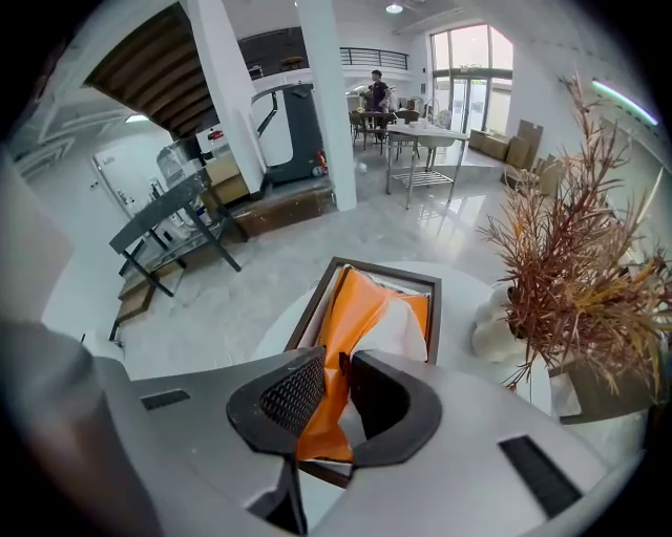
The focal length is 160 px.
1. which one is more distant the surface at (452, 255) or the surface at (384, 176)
surface at (384, 176)
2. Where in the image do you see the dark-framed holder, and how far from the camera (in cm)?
(389, 270), 17 centimetres
